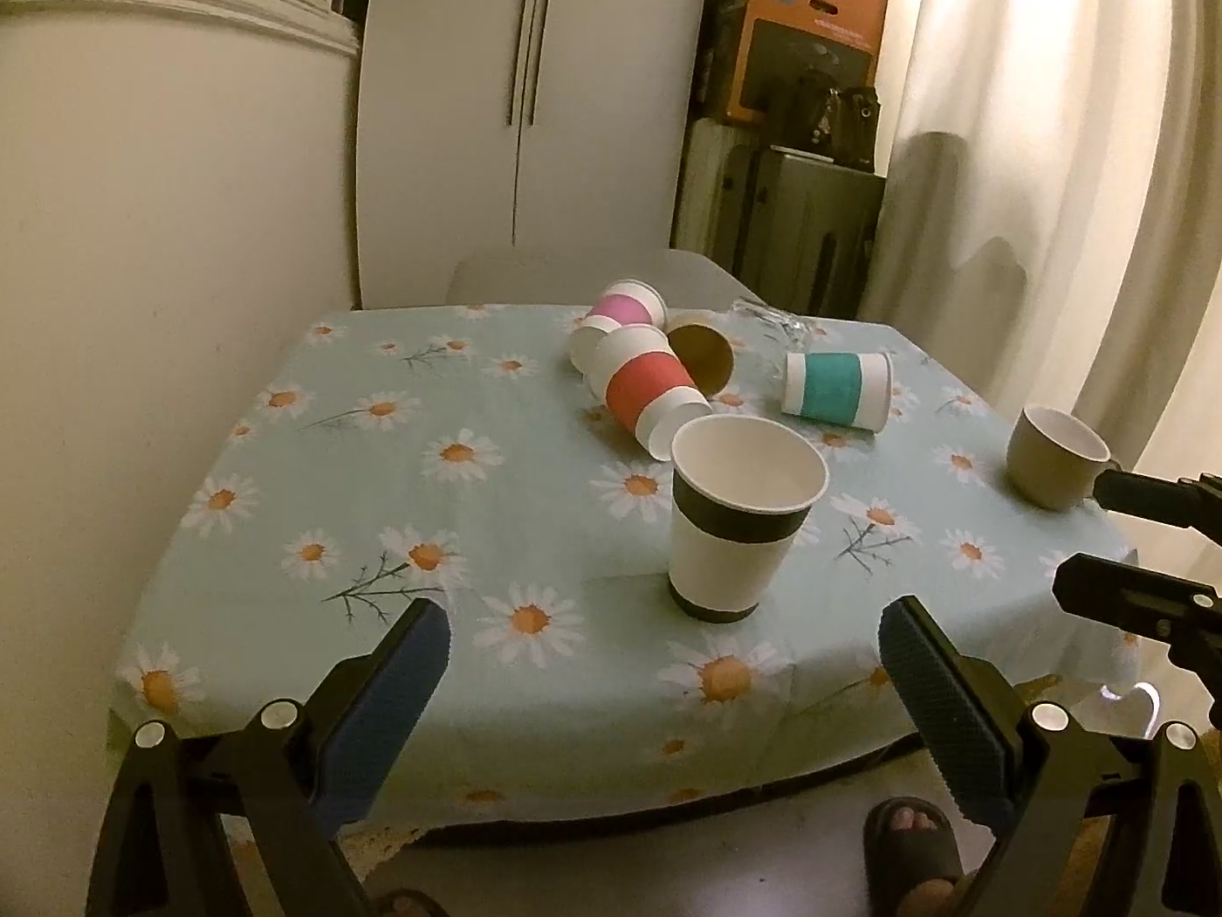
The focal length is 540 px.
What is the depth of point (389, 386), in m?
0.429
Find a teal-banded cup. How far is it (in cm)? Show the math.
Location: (827, 387)
Edge pixels: (834, 423), (840, 352)
Size in the image = √((840 - 834)² + (423 - 352)²) = 71 px
True size ≈ 6.1 cm
Distance = focal length · true size / size in the image = 540 · 6.1 / 71 = 46.4 cm
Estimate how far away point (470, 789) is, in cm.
23.5
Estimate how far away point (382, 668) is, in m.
0.080
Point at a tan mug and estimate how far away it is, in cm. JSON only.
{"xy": [1055, 458], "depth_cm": 37.5}
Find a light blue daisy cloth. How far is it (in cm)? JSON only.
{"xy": [439, 454], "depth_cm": 36.2}
